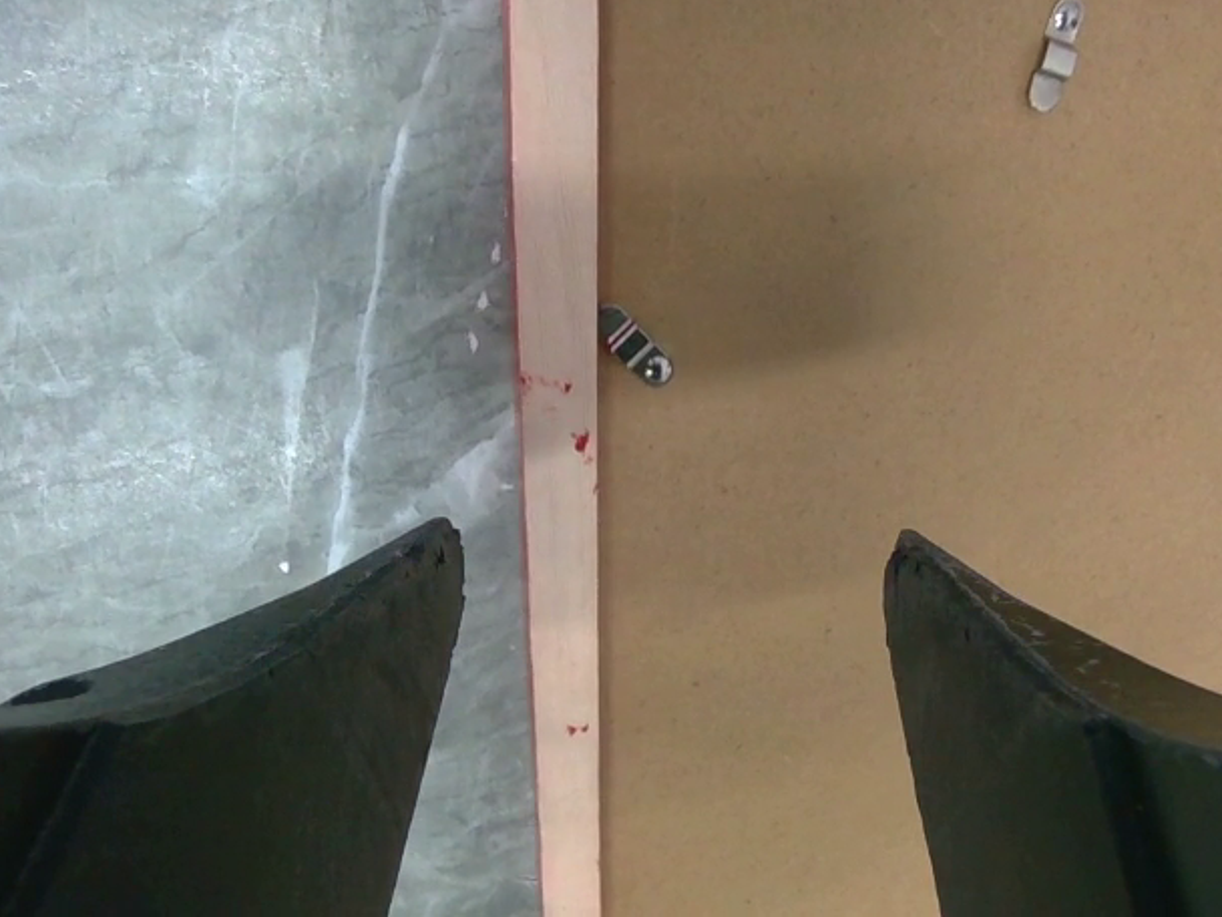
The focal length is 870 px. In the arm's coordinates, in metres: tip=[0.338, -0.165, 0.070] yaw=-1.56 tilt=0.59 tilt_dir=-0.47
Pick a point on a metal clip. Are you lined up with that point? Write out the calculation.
Metal clip: pixel (632, 344)
Going straight down, the gripper lands at: (614, 438)
Gap right in the picture ≈ 0.004 m
Gap up in the picture ≈ 0.022 m
Picture right, in the arm's axes = (cos(yaw), sin(yaw)) = (cos(-1.56), sin(-1.56)) = (0.011, -1.000)
Picture up, in the arm's axes = (-sin(yaw), cos(yaw)) = (1.000, 0.011)
Move = gap right × picture right + gap up × picture up = 0.004 × (0.011, -1.000) + 0.022 × (1.000, 0.011) = (0.022, -0.004) m
Target = tip + move = (0.338, -0.165) + (0.022, -0.004) = (0.360, -0.169) m
Length of the move = √(0.022² + (-0.004)²) = 0.022 m
Lined up (within 0.02 m)? 0.022 ≥ 0.02, so no
